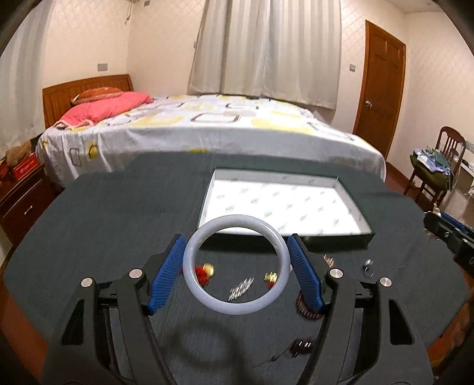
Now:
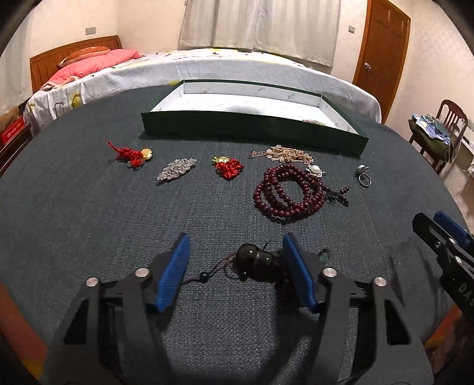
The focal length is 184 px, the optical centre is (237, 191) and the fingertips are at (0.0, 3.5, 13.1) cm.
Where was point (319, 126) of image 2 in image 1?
[339, 235]
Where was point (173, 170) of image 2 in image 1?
[239, 291]
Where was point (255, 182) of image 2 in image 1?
[296, 292]
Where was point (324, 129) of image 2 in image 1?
[343, 236]
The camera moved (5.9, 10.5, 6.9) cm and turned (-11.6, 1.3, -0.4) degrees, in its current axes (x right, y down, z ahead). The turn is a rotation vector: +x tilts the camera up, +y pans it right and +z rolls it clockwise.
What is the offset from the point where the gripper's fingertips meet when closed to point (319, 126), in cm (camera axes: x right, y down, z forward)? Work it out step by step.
Same point in image 1: (339, 235)
Lens distortion: too large to triangulate
Depth by eye: about 21.1 cm
Right of the camera: about 10.7 cm
Down from the camera: about -8.5 cm
Offset = (right, down, depth) - fingertips = (10.7, -8.5, 21.1) - (0.0, 3.5, 13.1) = (10.7, -12.0, 8.0) cm
Between the fingers? no
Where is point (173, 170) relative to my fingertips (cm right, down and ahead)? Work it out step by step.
Same point in image 1: (239, 291)
Lens distortion: too large to triangulate
Depth by eye: about 16.8 cm
Right of the camera: about -6.1 cm
Down from the camera: about -2.1 cm
Offset = (right, down, depth) - fingertips = (-6.1, -2.1, 16.8) - (0.0, 3.5, 13.1) = (-6.1, -5.6, 3.7) cm
Between the fingers? no
